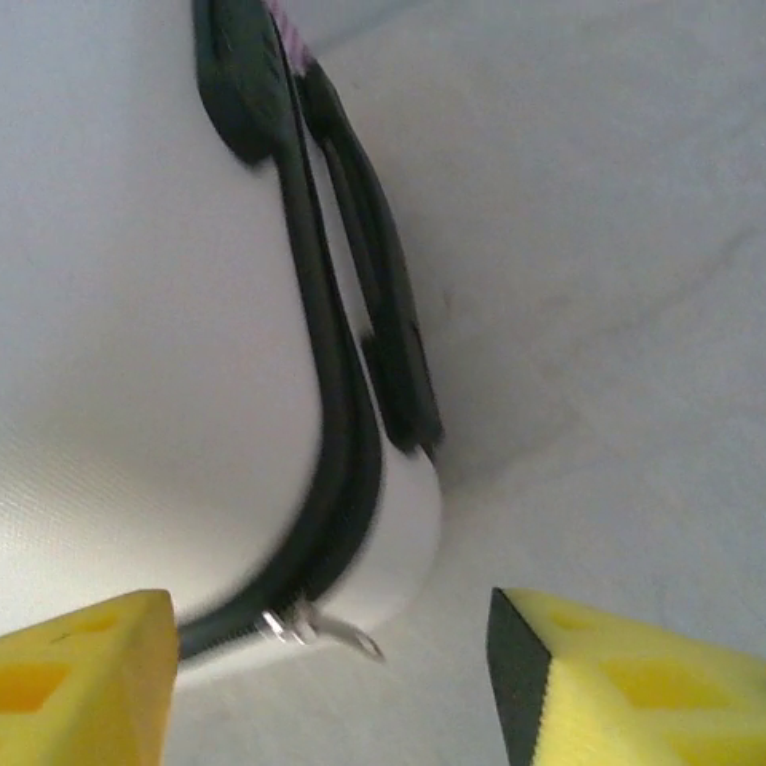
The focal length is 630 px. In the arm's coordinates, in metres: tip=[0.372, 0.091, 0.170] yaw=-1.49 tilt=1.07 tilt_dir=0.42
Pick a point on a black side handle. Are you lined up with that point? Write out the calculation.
Black side handle: at (396, 358)
Going straight down, the gripper lands at: (574, 685)
Offset right in the image ≈ -0.022 m
Offset up in the image ≈ 0.096 m
Image right, in the arm's axes = (cos(yaw), sin(yaw)) = (cos(-1.49), sin(-1.49)) = (0.081, -0.997)
Image up, in the arm's axes = (-sin(yaw), cos(yaw)) = (0.997, 0.081)
Move = offset right · image right + offset up · image up = -0.022 · (0.081, -0.997) + 0.096 · (0.997, 0.081) = (0.094, 0.030) m
Goal = tip + move = (0.372, 0.091) + (0.094, 0.030) = (0.466, 0.121) m
Length of the move = √(0.094² + 0.030²) = 0.099 m
Lined up (within 0.02 m)? 0.099 ≥ 0.02, so no
